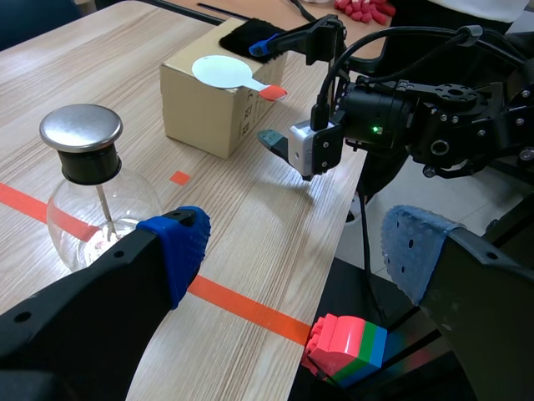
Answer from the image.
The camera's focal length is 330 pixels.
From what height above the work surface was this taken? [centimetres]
30.4
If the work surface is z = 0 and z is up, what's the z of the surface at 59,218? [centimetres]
8.1
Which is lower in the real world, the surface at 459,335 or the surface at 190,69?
surface at 190,69
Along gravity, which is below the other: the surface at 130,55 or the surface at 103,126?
surface at 130,55
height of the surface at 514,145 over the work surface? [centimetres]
17.8
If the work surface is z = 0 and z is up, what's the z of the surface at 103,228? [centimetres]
7.6
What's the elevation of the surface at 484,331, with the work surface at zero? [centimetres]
23.0
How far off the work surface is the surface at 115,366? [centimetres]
20.8
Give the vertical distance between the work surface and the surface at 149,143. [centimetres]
0.0
